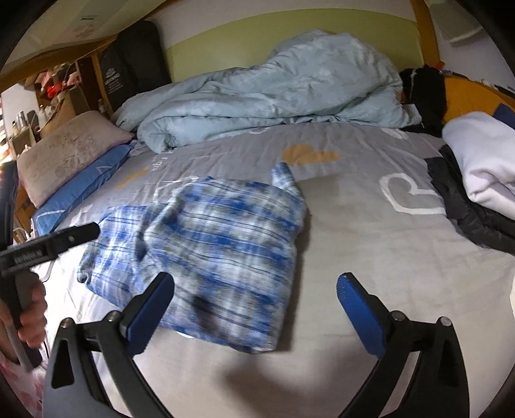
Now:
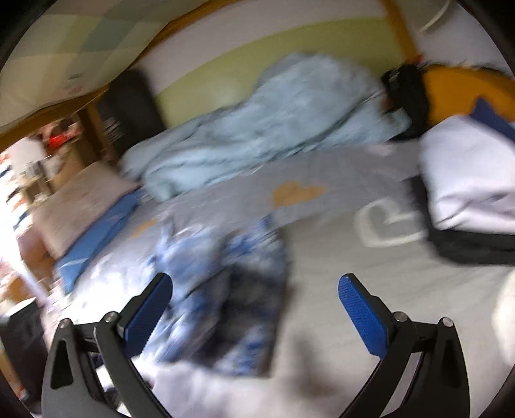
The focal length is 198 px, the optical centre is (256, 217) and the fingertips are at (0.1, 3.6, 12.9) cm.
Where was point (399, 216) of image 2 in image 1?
[421, 190]
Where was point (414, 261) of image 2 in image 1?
[440, 232]
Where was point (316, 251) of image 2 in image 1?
[338, 209]
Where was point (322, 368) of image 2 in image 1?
[339, 343]
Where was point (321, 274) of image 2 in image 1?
[343, 232]
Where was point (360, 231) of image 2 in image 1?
[384, 196]
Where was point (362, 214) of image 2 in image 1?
[384, 182]
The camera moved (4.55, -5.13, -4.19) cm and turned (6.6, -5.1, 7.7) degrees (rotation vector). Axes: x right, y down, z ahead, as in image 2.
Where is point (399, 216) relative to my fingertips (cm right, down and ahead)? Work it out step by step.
In image 1: (421, 190)
Lens distortion: too large to triangulate
Estimated depth ≈ 25.7 cm
Right of the camera ≈ 23.0 cm
Down from the camera ≈ -0.3 cm
From the fingertips = (right, down, depth) - fingertips = (23.0, -0.3, 25.7) - (0.1, 3.6, 12.9) = (22.9, -3.9, 12.8) cm
Would the fingertips close on that exact spot? no
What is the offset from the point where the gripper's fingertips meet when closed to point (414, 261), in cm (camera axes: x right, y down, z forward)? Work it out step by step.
In image 1: (440, 232)
Lens distortion: too large to triangulate
Estimated depth ≈ 18.7 cm
Right of the camera ≈ 20.1 cm
Down from the camera ≈ 5.6 cm
From the fingertips = (right, down, depth) - fingertips = (20.1, 5.6, 18.7) - (0.1, 3.6, 12.9) = (20.0, 2.0, 5.8) cm
Would the fingertips close on that exact spot? no
